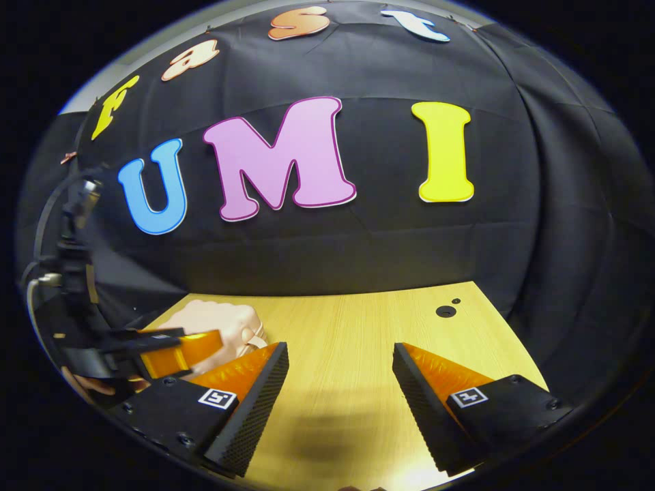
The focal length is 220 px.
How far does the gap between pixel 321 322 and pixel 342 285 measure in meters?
0.152

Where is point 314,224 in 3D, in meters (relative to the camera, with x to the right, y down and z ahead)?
(-0.032, -0.059, 0.538)

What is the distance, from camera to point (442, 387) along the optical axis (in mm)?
73

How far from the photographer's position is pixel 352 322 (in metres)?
0.532

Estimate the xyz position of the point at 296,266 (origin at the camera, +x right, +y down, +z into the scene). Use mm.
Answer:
(-90, 70, 618)

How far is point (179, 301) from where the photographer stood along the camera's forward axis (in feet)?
2.470

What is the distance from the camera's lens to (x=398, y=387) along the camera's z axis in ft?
0.999

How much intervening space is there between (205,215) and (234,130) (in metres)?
0.273

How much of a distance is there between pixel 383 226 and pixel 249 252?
0.381 m

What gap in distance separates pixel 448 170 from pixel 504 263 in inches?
16.36

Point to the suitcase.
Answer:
(214, 324)

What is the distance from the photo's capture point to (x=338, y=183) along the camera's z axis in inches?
19.07

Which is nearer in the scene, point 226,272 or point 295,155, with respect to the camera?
point 295,155

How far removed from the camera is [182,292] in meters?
0.768

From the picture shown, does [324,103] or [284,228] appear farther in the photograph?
[284,228]

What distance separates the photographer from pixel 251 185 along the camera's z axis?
0.495m

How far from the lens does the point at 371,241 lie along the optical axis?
0.552m

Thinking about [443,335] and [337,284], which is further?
[337,284]
